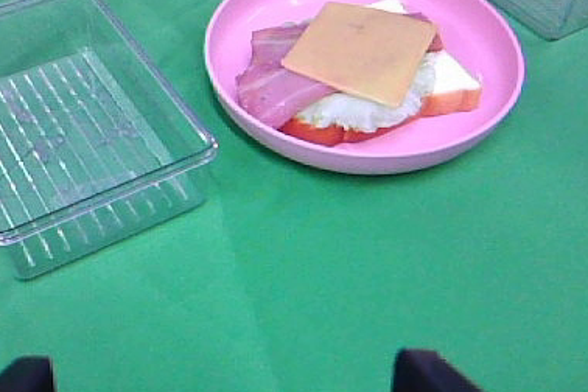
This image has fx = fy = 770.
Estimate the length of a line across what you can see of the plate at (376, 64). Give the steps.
True span ≈ 20.7 cm
Edge pixels: (206, 64), (523, 64)
Span in the image = 523 − 206 = 317 px
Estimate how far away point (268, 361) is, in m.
0.397
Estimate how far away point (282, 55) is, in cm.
50.8
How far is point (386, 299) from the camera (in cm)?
42.1
